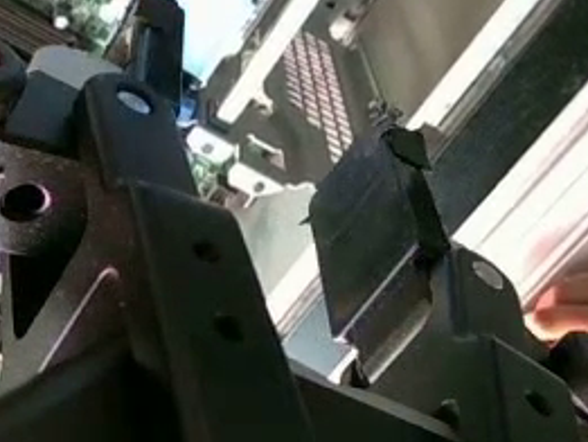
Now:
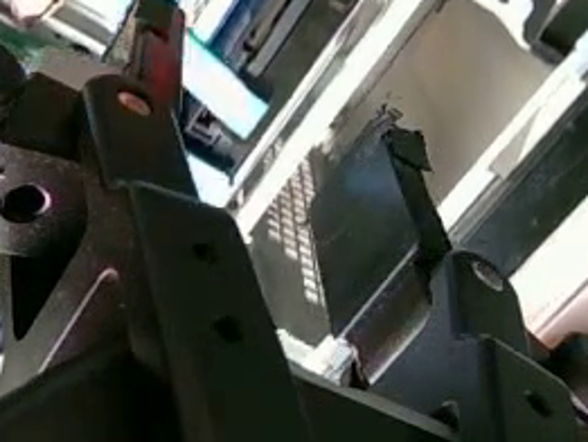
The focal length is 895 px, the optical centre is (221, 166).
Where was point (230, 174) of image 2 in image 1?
out of view
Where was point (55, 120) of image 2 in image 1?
on the gripper
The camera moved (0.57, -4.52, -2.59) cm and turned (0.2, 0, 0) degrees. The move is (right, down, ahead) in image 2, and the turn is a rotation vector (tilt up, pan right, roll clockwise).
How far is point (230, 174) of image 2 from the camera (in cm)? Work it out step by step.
In image 1: out of view, so can't triangulate
Depth by eye ≈ 25.4 cm
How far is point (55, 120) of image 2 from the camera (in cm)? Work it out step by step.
In image 1: it moves with the camera, so can't triangulate
Depth by eye ≈ 11.1 cm
